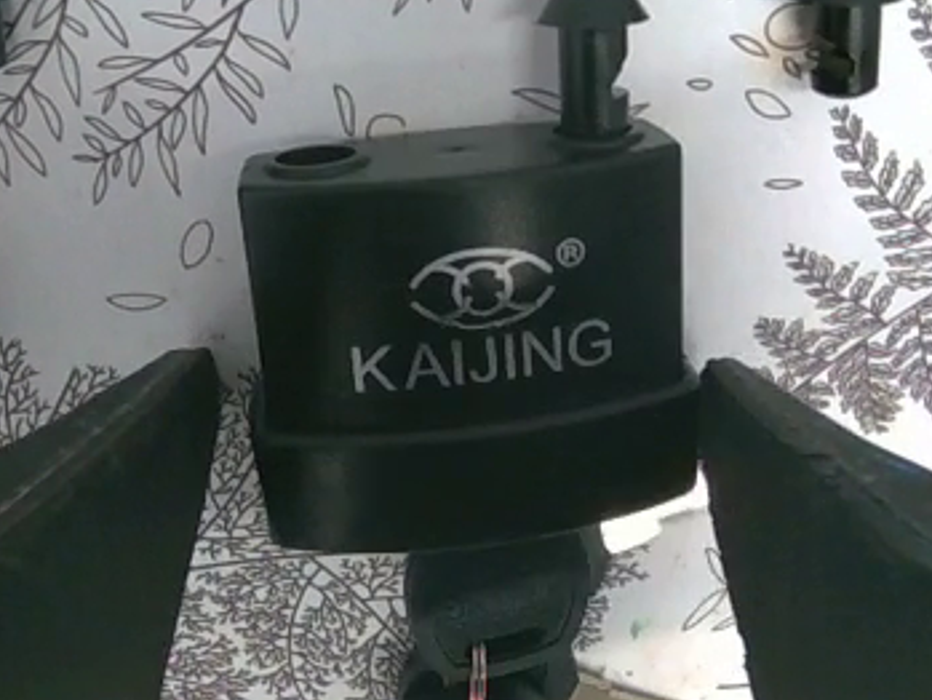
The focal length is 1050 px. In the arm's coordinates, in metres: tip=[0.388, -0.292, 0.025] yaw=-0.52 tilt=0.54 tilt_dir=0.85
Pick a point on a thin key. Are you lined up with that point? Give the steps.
Thin key: pixel (604, 698)
Spot straight below the gripper: (453, 379)
Gap right in the picture ≈ 0.027 m
Gap up in the picture ≈ -0.066 m
Picture right, in the arm's axes = (cos(yaw), sin(yaw)) = (cos(-0.52), sin(-0.52)) = (0.868, -0.497)
Picture up, in the arm's axes = (-sin(yaw), cos(yaw)) = (0.497, 0.868)
Move = gap right · picture right + gap up · picture up = 0.027 · (0.868, -0.497) + (-0.066) · (0.497, 0.868) = (-0.009, -0.071) m
New position = tip + move = (0.388, -0.292) + (-0.009, -0.071) = (0.379, -0.363) m
Distance to move = √((-0.009)² + (-0.071)²) = 0.072 m
Lined up (within 0.02 m)? 0.072 ≥ 0.02, so no
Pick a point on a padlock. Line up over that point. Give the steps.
Padlock: pixel (468, 289)
Spot straight below the gripper: (453, 379)
Gap right in the picture ≈ 0.000 m
Gap up in the picture ≈ 0.023 m
Picture right, in the arm's axes = (cos(yaw), sin(yaw)) = (cos(-0.52), sin(-0.52)) = (0.868, -0.497)
Picture up, in the arm's axes = (-sin(yaw), cos(yaw)) = (0.497, 0.868)
Move = gap right · picture right + gap up · picture up = 0.000 · (0.868, -0.497) + 0.023 · (0.497, 0.868) = (0.011, 0.020) m
New position = tip + move = (0.388, -0.292) + (0.011, 0.020) = (0.399, -0.272) m
Distance to move = √(0.011² + 0.020²) = 0.023 m
Lined up before moving (within 0.02 m)? 0.023 ≥ 0.02, so no
